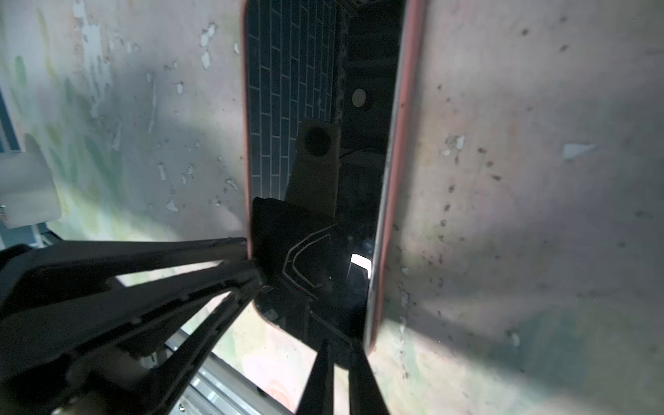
Input: Give me the depth of the spot at pixel (x=612, y=387). In inches, please.
Output: About 3.0 in
Input: Give me the depth of the spot at pixel (x=382, y=135). In inches, please.
Output: About 3.4 in
Input: Give me the depth of the spot at pixel (x=408, y=336). In inches, please.
Output: About 4.2 in
Input: Give me the depth of the spot at pixel (x=568, y=147). In inches, please.
Output: About 2.6 in
Input: Give me the depth of the spot at pixel (x=402, y=337). In inches, please.
Output: About 4.3 in
Input: Give me the depth of the spot at pixel (x=608, y=14). In inches, please.
Output: About 2.3 in
